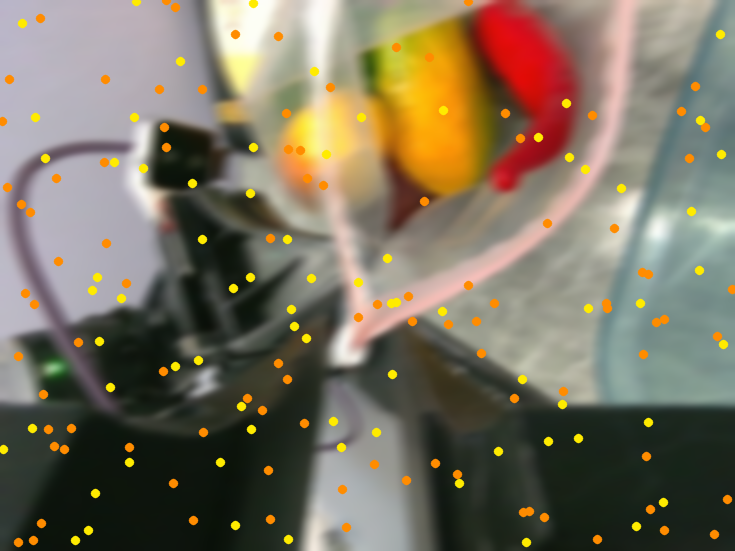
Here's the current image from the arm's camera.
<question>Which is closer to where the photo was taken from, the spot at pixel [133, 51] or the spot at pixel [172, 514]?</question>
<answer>the spot at pixel [172, 514]</answer>
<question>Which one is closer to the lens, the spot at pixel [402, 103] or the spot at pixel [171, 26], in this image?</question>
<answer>the spot at pixel [402, 103]</answer>
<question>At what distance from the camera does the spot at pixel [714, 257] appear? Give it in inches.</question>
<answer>8.6 inches</answer>
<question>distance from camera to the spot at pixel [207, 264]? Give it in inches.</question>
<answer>9.5 inches</answer>
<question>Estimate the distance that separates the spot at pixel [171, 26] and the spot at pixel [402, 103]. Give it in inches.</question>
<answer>20.6 inches</answer>
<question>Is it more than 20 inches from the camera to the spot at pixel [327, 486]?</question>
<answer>yes</answer>
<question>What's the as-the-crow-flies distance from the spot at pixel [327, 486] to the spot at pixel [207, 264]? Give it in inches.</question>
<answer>24.9 inches</answer>
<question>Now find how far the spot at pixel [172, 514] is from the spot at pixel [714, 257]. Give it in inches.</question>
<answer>10.1 inches</answer>
